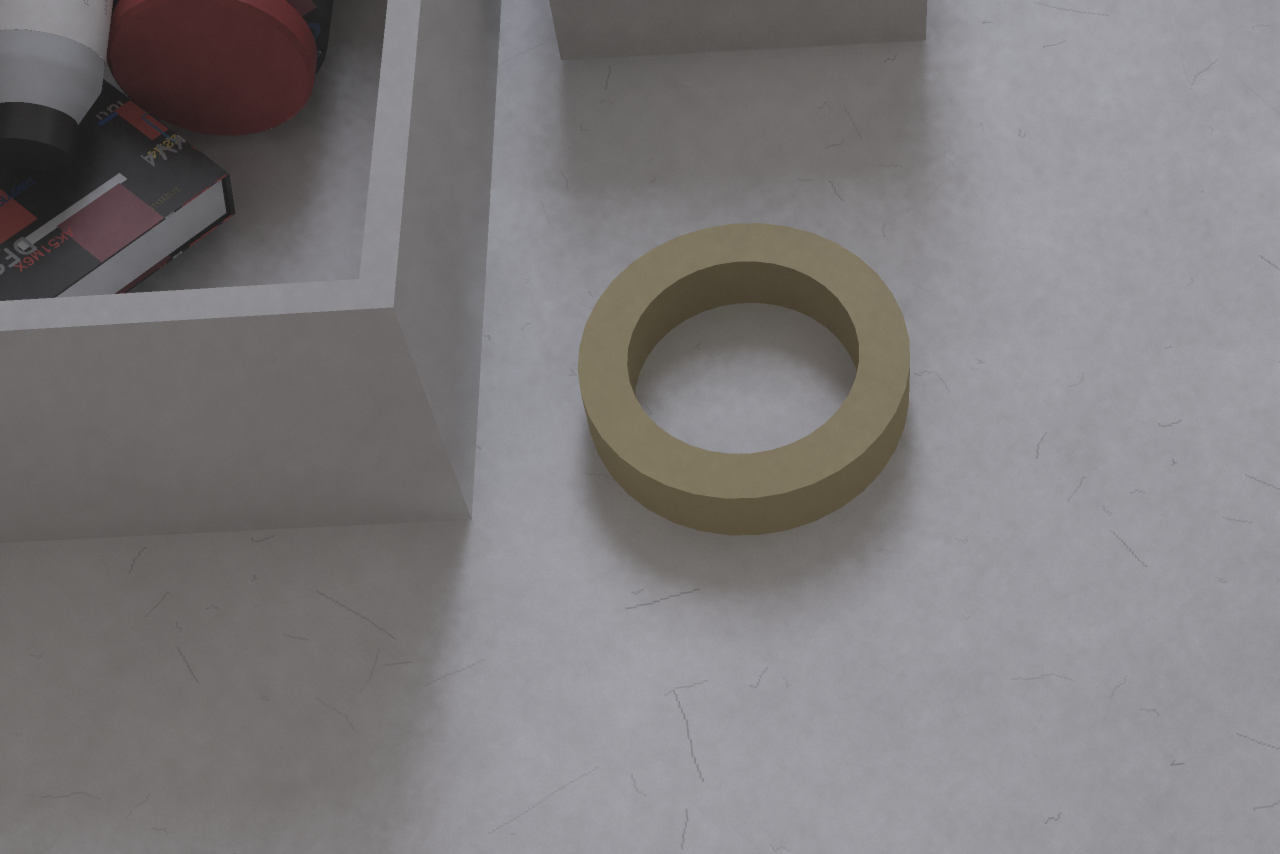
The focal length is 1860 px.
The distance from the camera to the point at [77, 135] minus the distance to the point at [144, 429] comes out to 10.0 cm.
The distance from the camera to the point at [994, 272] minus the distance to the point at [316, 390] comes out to 9.6 cm.
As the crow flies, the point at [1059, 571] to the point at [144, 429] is 28.6 cm.
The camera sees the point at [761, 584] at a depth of 59.0 cm.
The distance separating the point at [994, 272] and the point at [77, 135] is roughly 32.9 cm.
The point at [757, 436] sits 62.0 cm from the camera.
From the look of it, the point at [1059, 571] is 58.2 cm from the camera.
